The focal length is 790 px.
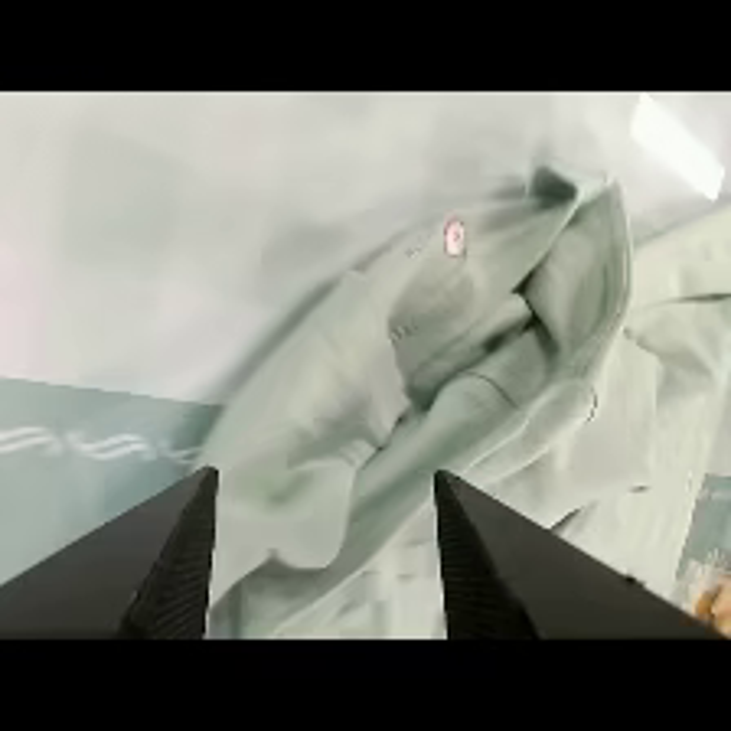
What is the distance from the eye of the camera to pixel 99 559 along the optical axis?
85mm

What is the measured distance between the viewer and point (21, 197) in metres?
0.223

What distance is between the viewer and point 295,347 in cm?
30.4

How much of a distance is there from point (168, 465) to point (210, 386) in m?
0.032

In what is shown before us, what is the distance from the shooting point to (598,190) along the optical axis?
1.230 feet

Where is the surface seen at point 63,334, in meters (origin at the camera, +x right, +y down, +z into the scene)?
(-0.086, -0.014, 0.242)

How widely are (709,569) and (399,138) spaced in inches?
21.61

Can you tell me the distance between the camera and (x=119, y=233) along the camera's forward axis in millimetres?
246

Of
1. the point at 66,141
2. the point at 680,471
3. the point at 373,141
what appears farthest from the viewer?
the point at 680,471

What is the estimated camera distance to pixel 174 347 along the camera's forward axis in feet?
0.890

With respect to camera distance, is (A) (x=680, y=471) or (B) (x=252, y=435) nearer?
(B) (x=252, y=435)

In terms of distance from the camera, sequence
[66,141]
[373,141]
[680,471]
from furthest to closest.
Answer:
1. [680,471]
2. [373,141]
3. [66,141]

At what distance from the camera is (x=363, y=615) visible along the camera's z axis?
0.370 meters

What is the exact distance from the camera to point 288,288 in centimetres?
30.0

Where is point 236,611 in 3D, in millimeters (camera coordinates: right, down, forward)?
(-40, 90, 302)

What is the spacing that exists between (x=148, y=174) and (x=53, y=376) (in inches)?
2.77

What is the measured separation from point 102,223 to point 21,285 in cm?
3.1

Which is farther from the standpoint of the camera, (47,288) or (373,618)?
(373,618)

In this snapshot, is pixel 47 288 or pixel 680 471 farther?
pixel 680 471

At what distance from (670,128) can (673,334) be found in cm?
13.3

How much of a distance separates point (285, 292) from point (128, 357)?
0.068 meters

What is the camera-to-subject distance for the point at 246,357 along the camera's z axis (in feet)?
0.965

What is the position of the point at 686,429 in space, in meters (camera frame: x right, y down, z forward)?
(0.253, 0.037, 0.573)
